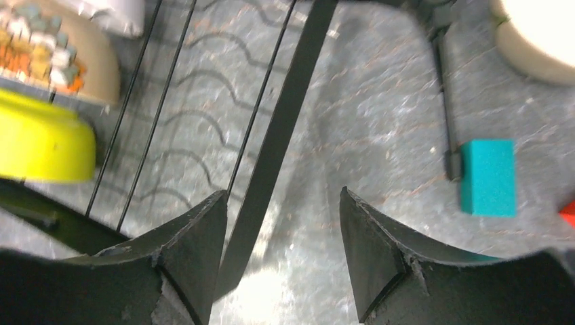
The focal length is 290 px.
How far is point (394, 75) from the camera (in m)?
0.23
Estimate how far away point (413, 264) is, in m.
0.06
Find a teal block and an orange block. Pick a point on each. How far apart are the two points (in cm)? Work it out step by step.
Teal block: at (487, 182), depth ≈ 18.7 cm
Orange block: at (567, 212), depth ≈ 19.1 cm
Gap in the image plane ≈ 5.9 cm
Depth gap = 19.1 - 18.7 = 0.4 cm
Straight-line distance = √(gap in the image plane² + depth gap²) = √(5.9² + 0.4²) = 5.9 cm
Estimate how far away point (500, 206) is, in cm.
18.4
